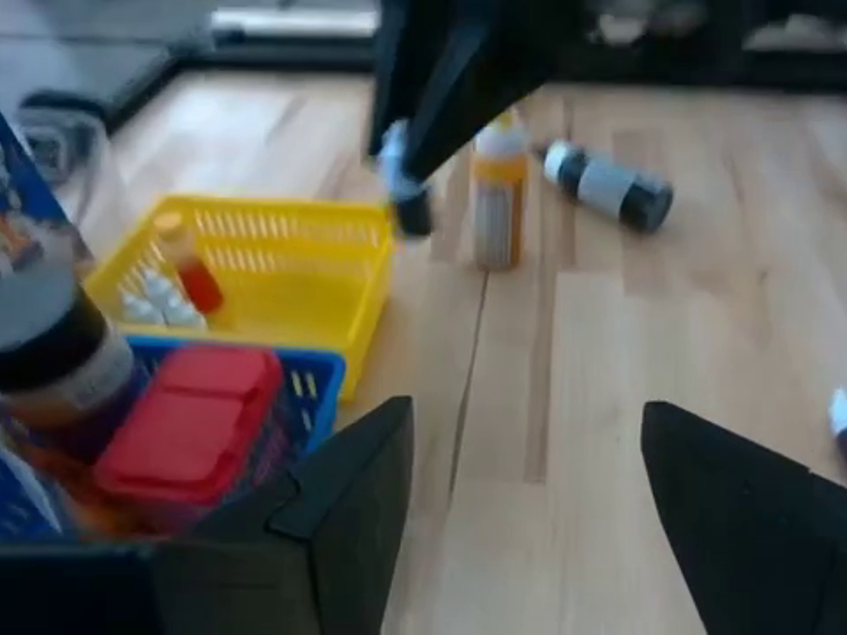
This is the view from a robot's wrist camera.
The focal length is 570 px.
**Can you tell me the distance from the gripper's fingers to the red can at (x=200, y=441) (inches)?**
5

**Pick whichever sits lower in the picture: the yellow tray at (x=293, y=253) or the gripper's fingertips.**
the gripper's fingertips

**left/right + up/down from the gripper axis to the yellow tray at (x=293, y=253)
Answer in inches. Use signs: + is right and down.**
-5, 1

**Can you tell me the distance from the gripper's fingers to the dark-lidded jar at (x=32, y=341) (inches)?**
7

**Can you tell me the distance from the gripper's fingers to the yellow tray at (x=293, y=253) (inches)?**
11

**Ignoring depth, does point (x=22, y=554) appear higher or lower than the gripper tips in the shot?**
lower

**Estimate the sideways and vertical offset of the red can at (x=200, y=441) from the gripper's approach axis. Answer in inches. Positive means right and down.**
-4, 2

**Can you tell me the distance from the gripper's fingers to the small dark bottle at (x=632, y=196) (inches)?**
12

